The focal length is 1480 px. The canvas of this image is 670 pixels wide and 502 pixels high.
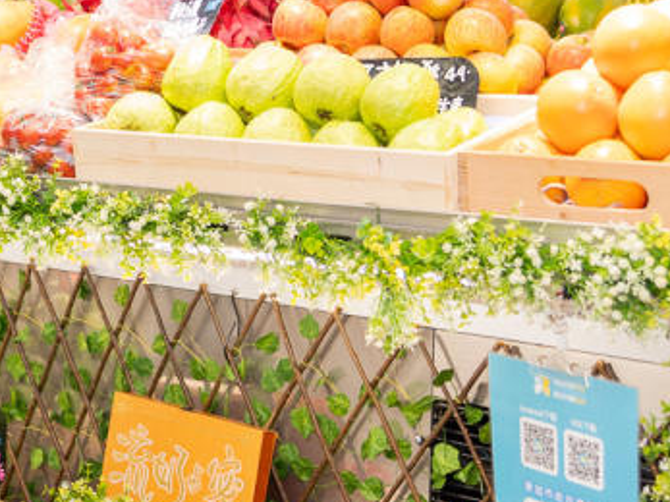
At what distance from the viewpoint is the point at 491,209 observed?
2.07m

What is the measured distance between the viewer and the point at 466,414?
2.24 metres

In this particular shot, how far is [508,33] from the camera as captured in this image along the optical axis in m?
2.76

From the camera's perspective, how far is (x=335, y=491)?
2434 mm

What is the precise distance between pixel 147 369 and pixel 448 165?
2.48 feet

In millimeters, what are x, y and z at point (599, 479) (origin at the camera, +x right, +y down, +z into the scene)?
(324, 283, 1948)

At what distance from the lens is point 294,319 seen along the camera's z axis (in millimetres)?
2442

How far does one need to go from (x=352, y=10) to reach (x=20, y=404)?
3.12 feet

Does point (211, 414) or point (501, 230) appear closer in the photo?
point (501, 230)

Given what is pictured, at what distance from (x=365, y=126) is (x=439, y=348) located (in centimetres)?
36

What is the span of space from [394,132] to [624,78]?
34 cm

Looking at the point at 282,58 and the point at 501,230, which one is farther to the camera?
the point at 282,58

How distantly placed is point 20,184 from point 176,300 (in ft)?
1.13

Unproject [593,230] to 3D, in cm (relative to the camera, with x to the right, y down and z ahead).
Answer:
(32, -3, 194)

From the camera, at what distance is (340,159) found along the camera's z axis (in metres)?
2.16

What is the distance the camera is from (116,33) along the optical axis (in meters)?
2.69

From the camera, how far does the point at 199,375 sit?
2513 millimetres

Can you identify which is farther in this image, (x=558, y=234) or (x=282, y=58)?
(x=282, y=58)

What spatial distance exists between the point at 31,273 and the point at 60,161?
258mm

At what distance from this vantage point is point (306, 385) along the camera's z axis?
2417 millimetres

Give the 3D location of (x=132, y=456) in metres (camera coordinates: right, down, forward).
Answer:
(-0.34, 0.35, 2.52)
